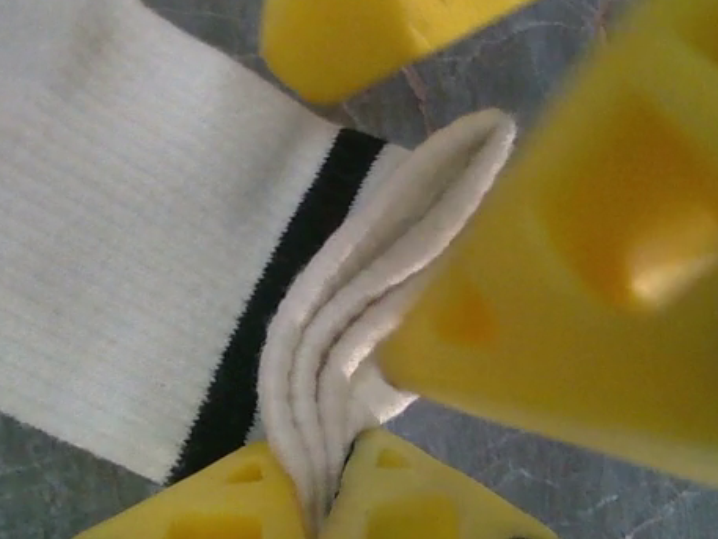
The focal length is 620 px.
From where the picture was taken, the folded white sock at (25, 217) is about 9.8 centimeters away.
Seen from the camera, the spot at pixel (52, 222) lies at a depth of 10.0 centimeters.
The distance from the camera to the spot at pixel (261, 88) comes out to 11.8 centimeters.
The spot at pixel (633, 107) lies at roughly 3.7 centimeters from the camera.
Measured point to point, the spot at pixel (52, 222) and the folded white sock at (25, 217) are 0.4 centimeters apart.
The distance from the camera to the spot at pixel (597, 489) is 14.5 centimeters.
The spot at pixel (161, 80) has a depth from the camera of 11.1 centimeters.
The camera is separated from the spot at pixel (55, 143) by 10.1 centimeters.
